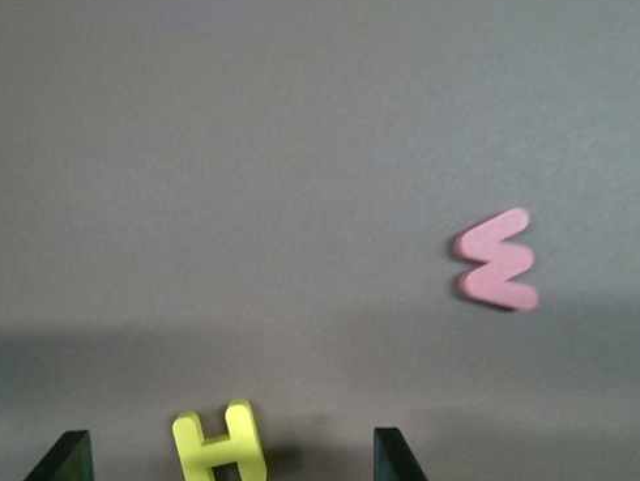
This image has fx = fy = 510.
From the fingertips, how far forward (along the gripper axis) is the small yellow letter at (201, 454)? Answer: 0.02 m
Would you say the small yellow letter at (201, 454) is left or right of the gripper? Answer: left
